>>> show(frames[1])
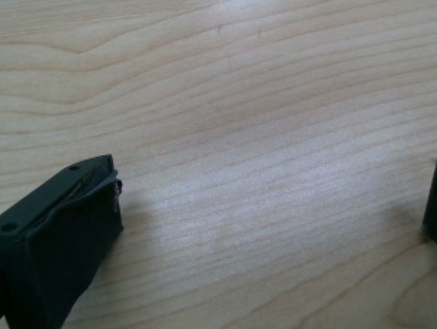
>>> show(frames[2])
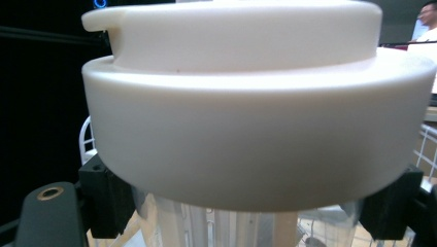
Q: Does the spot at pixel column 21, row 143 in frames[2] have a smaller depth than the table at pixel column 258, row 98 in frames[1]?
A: no
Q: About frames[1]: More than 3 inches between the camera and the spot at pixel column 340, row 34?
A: yes
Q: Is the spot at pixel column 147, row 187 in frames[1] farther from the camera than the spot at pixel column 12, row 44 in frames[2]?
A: no
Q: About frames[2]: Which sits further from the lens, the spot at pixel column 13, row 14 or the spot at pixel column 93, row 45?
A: the spot at pixel column 93, row 45
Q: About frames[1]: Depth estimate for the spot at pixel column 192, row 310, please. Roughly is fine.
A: 4 inches
